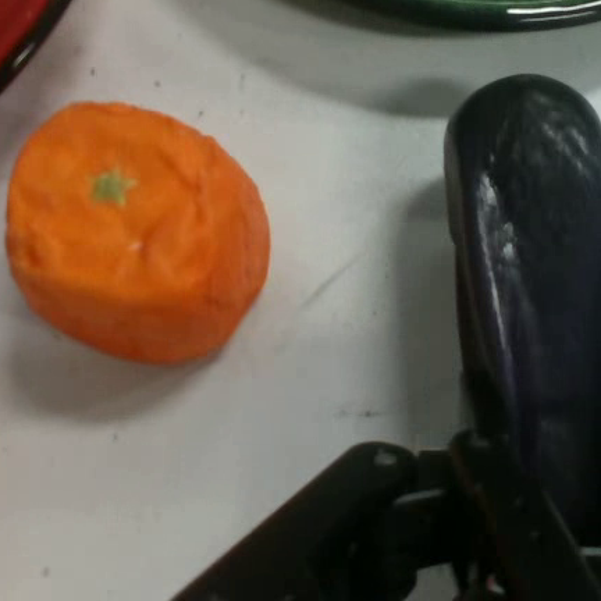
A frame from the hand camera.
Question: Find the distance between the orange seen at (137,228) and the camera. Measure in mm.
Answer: It's 182mm away.

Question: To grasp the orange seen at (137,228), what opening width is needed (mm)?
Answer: I'd put it at 62mm.

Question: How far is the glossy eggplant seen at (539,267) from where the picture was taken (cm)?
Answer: 16.7cm or so.

